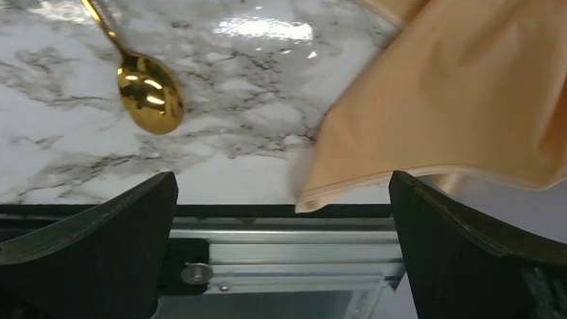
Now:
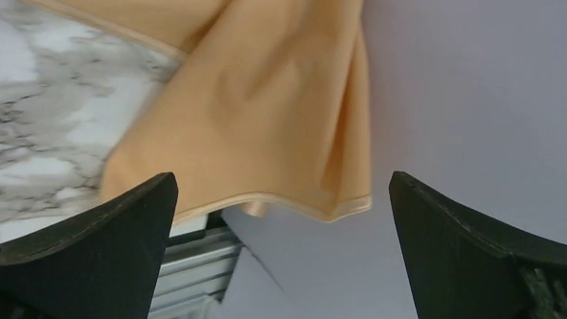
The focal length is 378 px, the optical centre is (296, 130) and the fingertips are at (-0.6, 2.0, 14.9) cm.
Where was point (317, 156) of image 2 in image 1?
[535, 120]
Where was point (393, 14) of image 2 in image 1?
out of view
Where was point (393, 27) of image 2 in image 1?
out of view
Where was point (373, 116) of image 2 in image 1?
out of view
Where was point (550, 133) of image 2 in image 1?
out of view
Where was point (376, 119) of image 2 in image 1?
out of view
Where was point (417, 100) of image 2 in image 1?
out of view
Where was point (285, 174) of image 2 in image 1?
[492, 144]
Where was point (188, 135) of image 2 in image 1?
[397, 99]
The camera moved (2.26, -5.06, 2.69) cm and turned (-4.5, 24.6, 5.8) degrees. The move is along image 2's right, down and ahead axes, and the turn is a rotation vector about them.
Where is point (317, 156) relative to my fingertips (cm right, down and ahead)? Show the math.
In image 1: (535, 120)
Lens distortion: small
With the camera's turn undone = (535, 120) rotated by (4.5, -24.6, -5.8) degrees = (345, 80)
Parallax in y = 80 - 156 = -76 px
Pixels from centre = 80 - 130 = -50 px
Depth = (focal length * move down - pixels from centre * move ahead) / parallax = (378 * (-5.06) - (-50) * 2.69) / (-76) = (-1912.68 - (-134.5)) / (-76) = -1778.18 / (-76) = 23.4 cm
Right of the camera = (x - centre x) * depth / focal length = (317 - 296) * 23.4 / 378 = 1.3 cm
Down from the camera = (y - centre y) * depth / focal length = (156 - 130) * 23.4 / 378 = 1.6 cm
From the fingertips = (right, down, depth) - fingertips = (1.3, 1.6, 23.4) - (-0.6, 2.0, 14.9) = (1.9, -0.4, 8.5) cm
Between the fingers? no
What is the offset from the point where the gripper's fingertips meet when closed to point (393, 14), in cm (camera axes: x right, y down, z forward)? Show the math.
In image 1: out of view, so can't triangulate
Estimated depth: about 19.1 cm
Right of the camera = (x - centre x) * depth / focal length = (393 - 296) * 19.1 / 378 = 4.9 cm
Down from the camera = (y - centre y) * depth / focal length = (14 - 130) * 19.1 / 378 = -5.9 cm
From the fingertips = (right, down, depth) - fingertips = (4.9, -5.9, 19.1) - (-0.6, 2.0, 14.9) = (5.5, -7.9, 4.2) cm
Between the fingers? no
